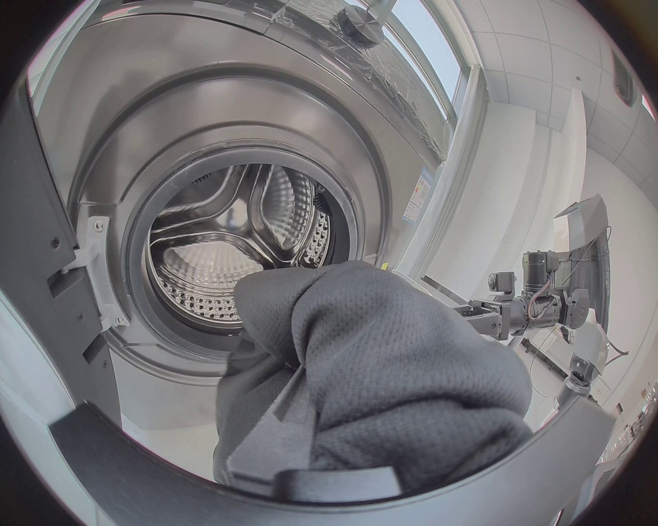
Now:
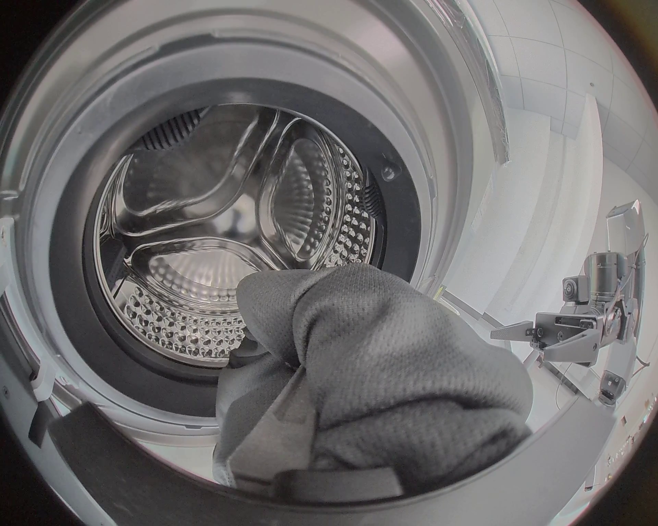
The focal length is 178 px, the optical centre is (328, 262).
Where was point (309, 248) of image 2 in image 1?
[293, 238]
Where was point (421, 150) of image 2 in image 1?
[338, 174]
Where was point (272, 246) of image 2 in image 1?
[261, 237]
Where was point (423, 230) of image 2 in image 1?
[349, 222]
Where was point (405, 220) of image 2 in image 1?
[337, 216]
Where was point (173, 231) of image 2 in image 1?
[182, 228]
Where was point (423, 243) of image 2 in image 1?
[352, 230]
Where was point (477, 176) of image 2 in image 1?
[402, 180]
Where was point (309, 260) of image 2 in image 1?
[293, 248]
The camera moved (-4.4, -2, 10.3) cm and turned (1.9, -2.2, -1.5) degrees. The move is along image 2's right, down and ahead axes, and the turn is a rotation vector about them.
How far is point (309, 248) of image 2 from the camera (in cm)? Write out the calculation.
Same point in image 1: (293, 238)
Lens distortion: small
Corrected for the turn = (293, 238) rotated by (-1.9, 2.2, 1.5) degrees = (301, 243)
Shift in x = 301 − 309 = -8 px, too small to triangulate
Depth by eye ≈ 48.1 cm
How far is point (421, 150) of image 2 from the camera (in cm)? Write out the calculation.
Same point in image 1: (338, 174)
Lens distortion: too large to triangulate
Depth by eye ≈ 10.6 cm
